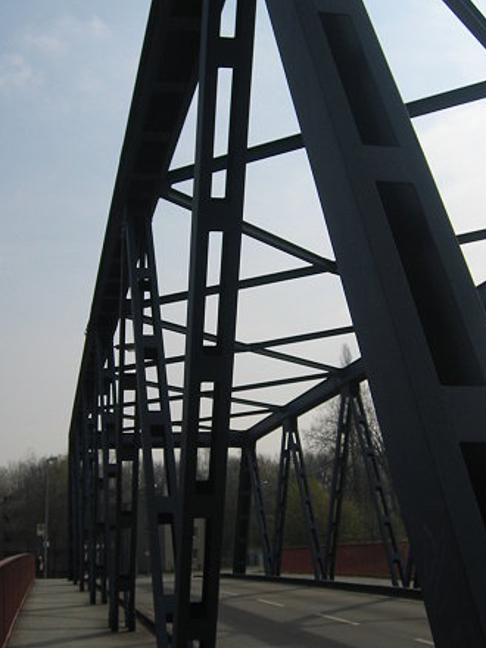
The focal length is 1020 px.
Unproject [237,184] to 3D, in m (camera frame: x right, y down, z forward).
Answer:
(-0.04, -0.98, 7.20)

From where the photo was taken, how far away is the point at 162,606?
9270mm

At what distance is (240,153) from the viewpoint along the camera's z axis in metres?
7.19

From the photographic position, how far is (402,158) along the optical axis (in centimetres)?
349

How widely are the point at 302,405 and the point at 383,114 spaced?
945 inches

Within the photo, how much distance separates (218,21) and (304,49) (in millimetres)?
3932

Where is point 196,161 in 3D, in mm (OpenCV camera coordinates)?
(-336, -1179, 7385)

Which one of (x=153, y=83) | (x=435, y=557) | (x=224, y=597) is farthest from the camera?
(x=224, y=597)

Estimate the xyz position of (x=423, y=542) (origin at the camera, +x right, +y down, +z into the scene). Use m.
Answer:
(0.52, 0.63, 2.91)

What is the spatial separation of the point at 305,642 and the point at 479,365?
1119 centimetres

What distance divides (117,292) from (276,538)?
49.9 ft

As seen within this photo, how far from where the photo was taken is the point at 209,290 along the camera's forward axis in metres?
11.4

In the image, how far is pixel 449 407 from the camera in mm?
2956

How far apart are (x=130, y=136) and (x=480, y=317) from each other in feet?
25.6

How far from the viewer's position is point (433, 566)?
2862 millimetres

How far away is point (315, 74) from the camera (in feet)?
12.2

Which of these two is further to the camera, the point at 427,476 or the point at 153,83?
the point at 153,83

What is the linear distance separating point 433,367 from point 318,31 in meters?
1.50

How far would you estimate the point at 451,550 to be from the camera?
109 inches

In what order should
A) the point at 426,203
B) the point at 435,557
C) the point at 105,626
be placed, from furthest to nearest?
the point at 105,626
the point at 426,203
the point at 435,557

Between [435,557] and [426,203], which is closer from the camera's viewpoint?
[435,557]

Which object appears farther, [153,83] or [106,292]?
[106,292]

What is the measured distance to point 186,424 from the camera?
24.9 ft
